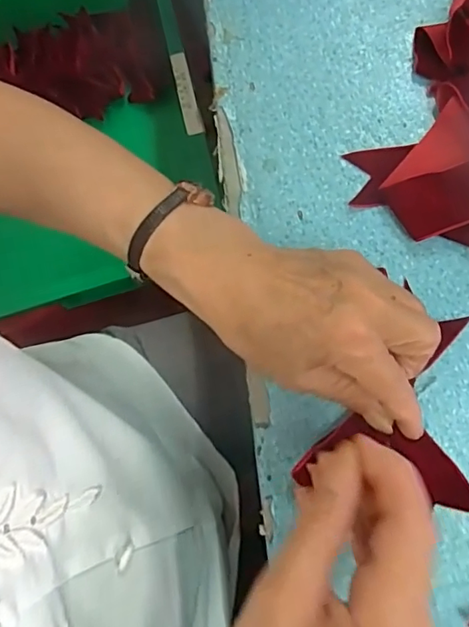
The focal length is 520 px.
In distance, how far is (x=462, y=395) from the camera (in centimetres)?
29.3

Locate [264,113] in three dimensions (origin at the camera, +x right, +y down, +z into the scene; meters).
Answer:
(0.020, -0.135, 0.333)

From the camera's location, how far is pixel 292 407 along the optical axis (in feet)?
1.009

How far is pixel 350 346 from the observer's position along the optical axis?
246 mm

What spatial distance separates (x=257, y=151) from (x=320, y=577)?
23.1cm

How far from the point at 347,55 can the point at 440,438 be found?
25.3cm

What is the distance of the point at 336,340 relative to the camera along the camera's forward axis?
0.246m

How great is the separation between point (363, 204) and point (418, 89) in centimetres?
9.4

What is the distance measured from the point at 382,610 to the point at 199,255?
15.9 centimetres

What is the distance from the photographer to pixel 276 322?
0.255m

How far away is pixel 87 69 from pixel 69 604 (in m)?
0.539

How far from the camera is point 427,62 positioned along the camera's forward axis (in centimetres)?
31.5

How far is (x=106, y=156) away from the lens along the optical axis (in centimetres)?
28.4

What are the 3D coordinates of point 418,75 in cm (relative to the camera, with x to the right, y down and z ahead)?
(12.7, -16.3, 31.9)

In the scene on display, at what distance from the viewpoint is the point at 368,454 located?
0.758 feet

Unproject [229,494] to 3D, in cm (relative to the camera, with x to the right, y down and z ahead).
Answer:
(0.3, 12.1, 42.3)

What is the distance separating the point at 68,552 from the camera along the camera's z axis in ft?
0.862

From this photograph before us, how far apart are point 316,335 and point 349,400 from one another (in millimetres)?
51
